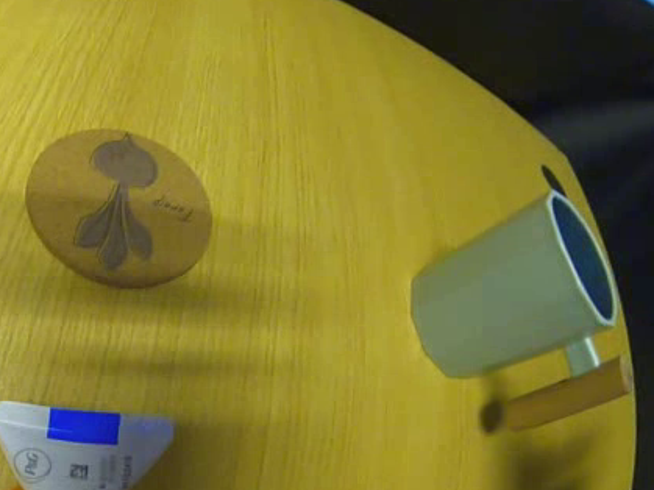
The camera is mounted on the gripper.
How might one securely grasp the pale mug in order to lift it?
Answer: By its handle, keeping it upright
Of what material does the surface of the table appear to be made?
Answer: The surface of the table appears to be made of wood or a wood-grain laminate.
The coaster at [117, 209] and the spot at [78, 454]: distance? Measure in centimeters.
Answer: 14.7
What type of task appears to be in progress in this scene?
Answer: Handling objects on a table
